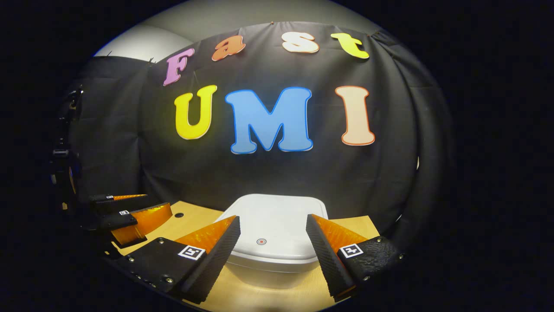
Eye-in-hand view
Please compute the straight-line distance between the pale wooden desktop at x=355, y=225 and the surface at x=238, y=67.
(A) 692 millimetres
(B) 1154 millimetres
B
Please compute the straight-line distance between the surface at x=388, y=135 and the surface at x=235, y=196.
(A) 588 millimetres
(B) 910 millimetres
B
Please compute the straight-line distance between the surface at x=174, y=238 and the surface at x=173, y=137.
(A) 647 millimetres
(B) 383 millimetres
A
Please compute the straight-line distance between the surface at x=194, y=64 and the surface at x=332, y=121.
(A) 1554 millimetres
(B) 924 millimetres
B
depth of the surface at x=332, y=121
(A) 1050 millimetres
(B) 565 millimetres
B
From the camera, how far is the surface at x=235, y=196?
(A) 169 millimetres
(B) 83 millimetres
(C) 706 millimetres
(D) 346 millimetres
C
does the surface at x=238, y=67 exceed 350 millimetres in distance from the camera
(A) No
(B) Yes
B
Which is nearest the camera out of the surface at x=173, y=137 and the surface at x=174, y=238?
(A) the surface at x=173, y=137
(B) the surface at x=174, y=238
B
